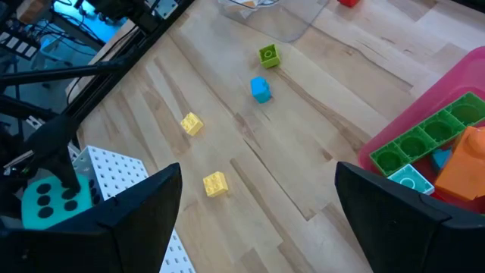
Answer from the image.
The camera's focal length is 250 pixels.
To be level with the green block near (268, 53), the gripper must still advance thirty-seven centimetres.
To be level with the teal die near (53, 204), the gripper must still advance nineteen centimetres.
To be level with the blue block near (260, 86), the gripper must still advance thirty-two centimetres.
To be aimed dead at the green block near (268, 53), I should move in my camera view up.
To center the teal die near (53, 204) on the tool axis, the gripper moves twenty-seven centimetres left and fifteen centimetres down.
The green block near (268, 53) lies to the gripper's right.
